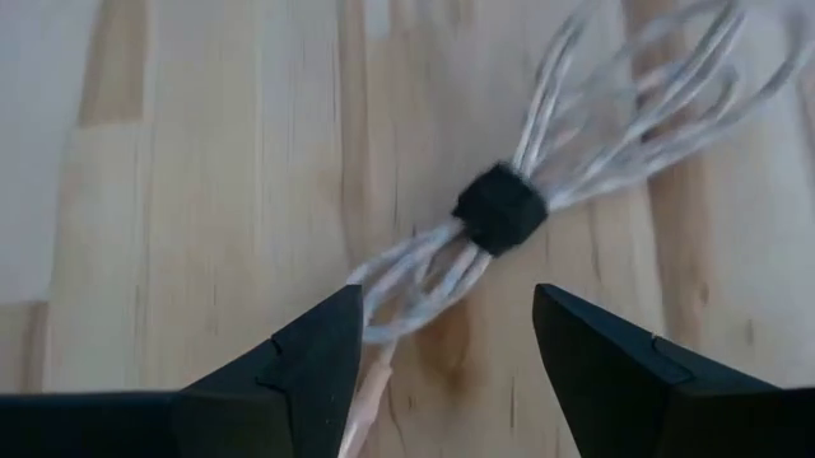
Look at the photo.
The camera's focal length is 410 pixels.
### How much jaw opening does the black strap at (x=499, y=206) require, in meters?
0.023 meters

